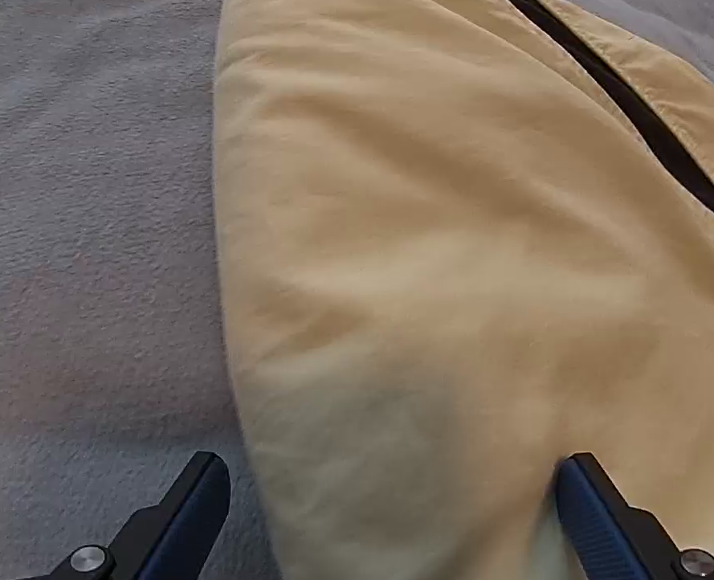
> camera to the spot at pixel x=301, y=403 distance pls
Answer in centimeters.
The spot at pixel x=301, y=403 sits 10.1 cm from the camera.
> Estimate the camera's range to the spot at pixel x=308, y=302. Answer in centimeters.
Measured from the camera, the spot at pixel x=308, y=302 is 10.7 cm away.
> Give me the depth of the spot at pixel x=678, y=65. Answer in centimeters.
Seen from the camera, the spot at pixel x=678, y=65 lies at a depth of 22.0 cm.
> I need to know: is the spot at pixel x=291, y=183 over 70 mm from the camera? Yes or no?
yes
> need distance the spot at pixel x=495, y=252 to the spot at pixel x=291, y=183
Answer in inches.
The estimated distance from the spot at pixel x=291, y=183 to the spot at pixel x=495, y=252 is 2.2 in.
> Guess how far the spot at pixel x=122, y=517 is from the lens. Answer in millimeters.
In this image, the depth of the spot at pixel x=122, y=517 is roughly 113 mm.
